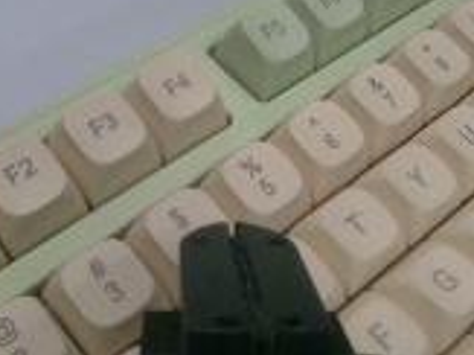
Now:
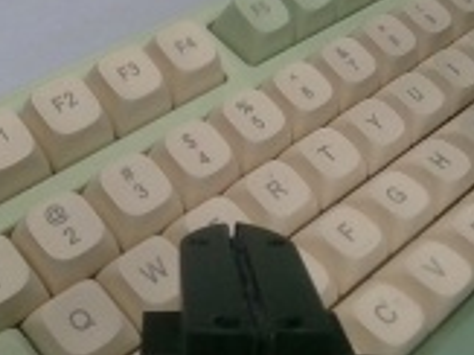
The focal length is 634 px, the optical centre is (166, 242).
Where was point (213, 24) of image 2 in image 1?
[215, 49]
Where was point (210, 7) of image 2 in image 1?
[212, 26]
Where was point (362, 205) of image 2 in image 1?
[399, 295]
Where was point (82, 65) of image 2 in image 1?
[46, 117]
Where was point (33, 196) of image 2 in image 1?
out of view
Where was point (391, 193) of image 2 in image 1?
[437, 276]
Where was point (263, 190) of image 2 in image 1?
hidden
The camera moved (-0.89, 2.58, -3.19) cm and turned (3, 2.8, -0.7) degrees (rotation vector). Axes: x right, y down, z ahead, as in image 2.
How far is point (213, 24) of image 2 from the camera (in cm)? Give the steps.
Same point in image 1: (215, 49)
Lens distortion: small
With the camera's turn undone = (215, 49) rotated by (-3, -2.8, 0.7) degrees = (186, 86)
Shift in y = 86 - 24 = 62 px
Pixels from centre = 86 - 242 = -156 px
Depth = (focal length × move down - pixels from centre × move ahead) / shift = (634 × 2.58 - (-156) × (-3.19)) / 62 = (1635.72 - 497.64) / 62 = 1138.08 / 62 = 18.4 cm
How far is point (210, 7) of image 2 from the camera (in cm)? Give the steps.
Same point in image 1: (212, 26)
Lens distortion: small
With the camera's turn undone = (212, 26) rotated by (-3, -2.8, 0.7) degrees = (183, 63)
Shift in y = 63 - 7 = 56 px
Pixels from centre = 63 - 242 = -179 px
Depth = (focal length × move down - pixels from centre × move ahead) / shift = (634 × 2.58 - (-179) × (-3.19)) / 56 = (1635.72 - 571.01) / 56 = 1064.71 / 56 = 19.0 cm
